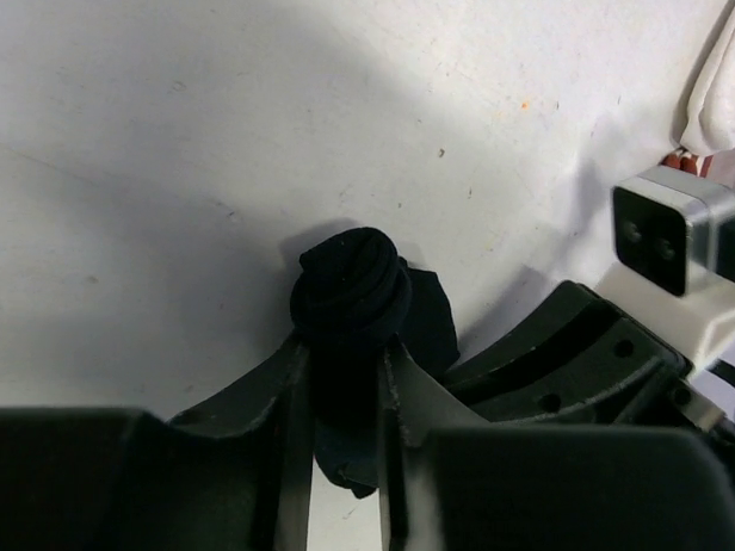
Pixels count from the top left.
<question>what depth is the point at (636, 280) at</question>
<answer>7.9 inches</answer>
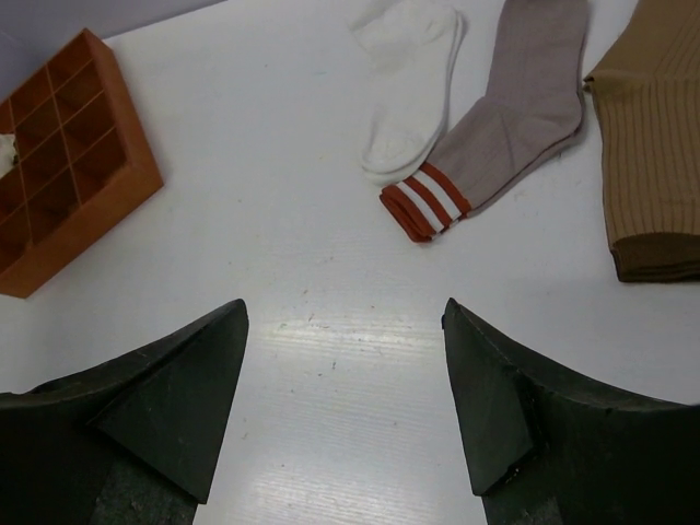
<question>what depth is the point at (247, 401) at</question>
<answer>16.1 inches</answer>
